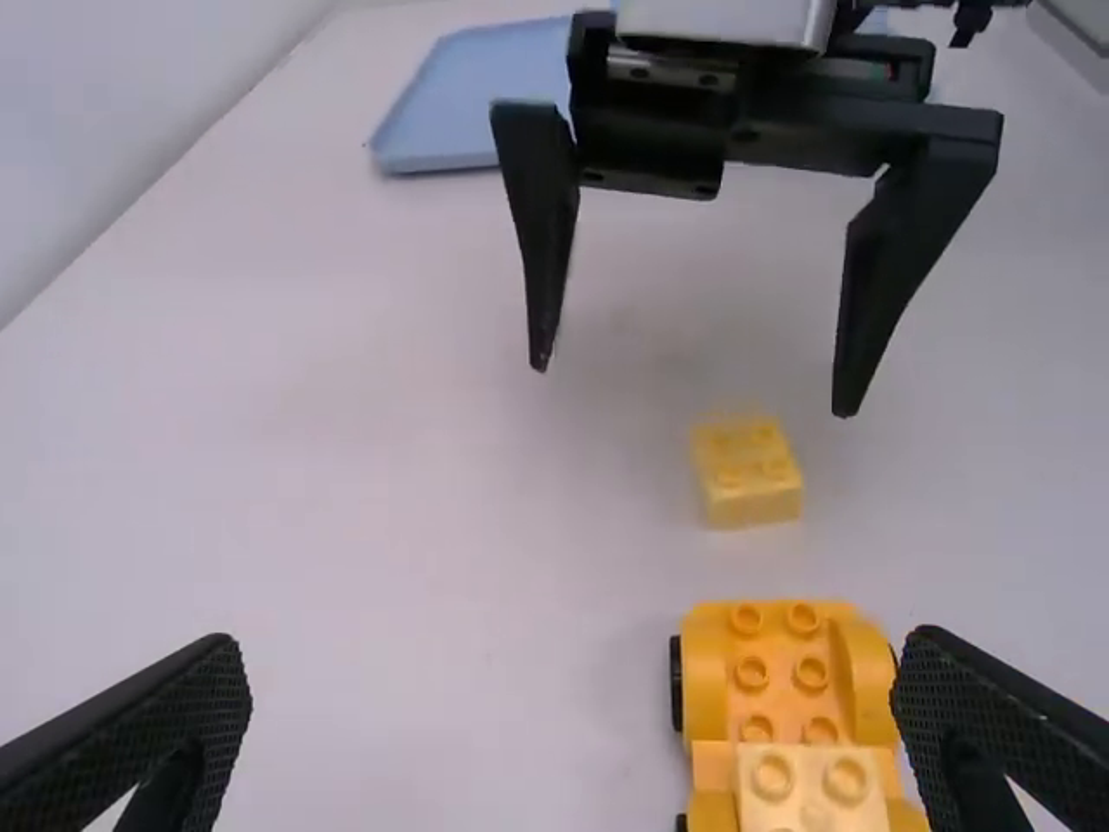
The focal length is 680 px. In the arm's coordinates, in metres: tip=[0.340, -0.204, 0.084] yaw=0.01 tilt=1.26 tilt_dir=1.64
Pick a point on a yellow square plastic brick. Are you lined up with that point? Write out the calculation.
Yellow square plastic brick: pixel (749, 479)
Where the gripper would land if lowered vertically: below the picture
Offset right in the picture ≈ 0.046 m
Offset up in the picture ≈ 0.112 m
Picture right, in the arm's axes = (cos(yaw), sin(yaw)) = (cos(0.01), sin(0.01)) = (1.000, 0.010)
Picture up, in the arm's axes = (-sin(yaw), cos(yaw)) = (-0.010, 1.000)
Move = offset right × picture right + offset up × picture up = 0.046 × (1.000, 0.010) + 0.112 × (-0.010, 1.000) = (0.045, 0.112) m
Goal = tip + move = (0.340, -0.204) + (0.045, 0.112) = (0.385, -0.092) m
Length of the move = √(0.045² + 0.112²) = 0.121 m
Lined up (within 0.02 m)? 0.121 ≥ 0.02, so no
